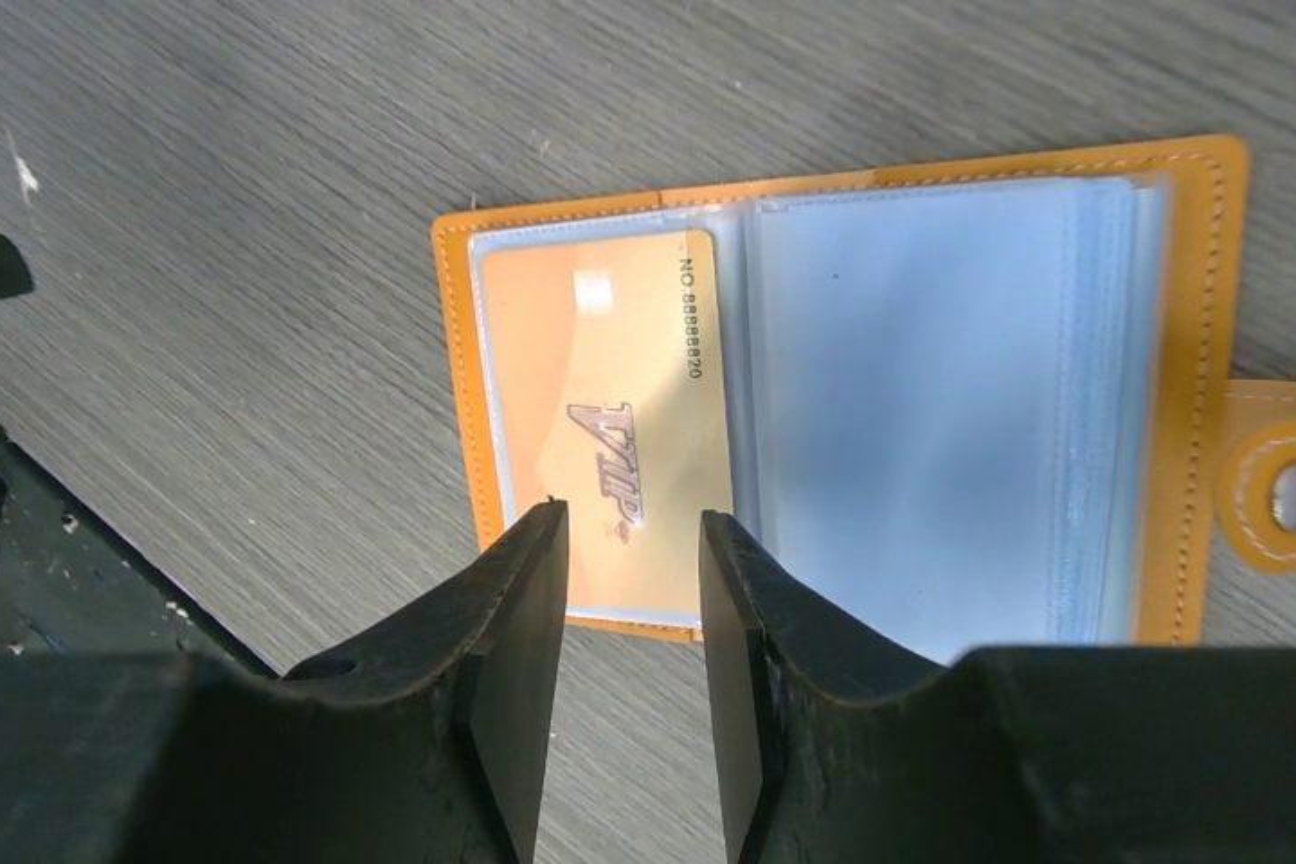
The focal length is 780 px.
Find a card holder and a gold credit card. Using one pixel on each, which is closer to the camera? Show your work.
Card holder: pixel (1037, 387), depth ≈ 13.7 cm
Gold credit card: pixel (602, 305), depth ≈ 16.9 cm
Depths: 13.7 < 16.9
Closer: card holder
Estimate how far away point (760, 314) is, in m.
0.16
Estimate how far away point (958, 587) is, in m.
0.15
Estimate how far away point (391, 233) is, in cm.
19.5
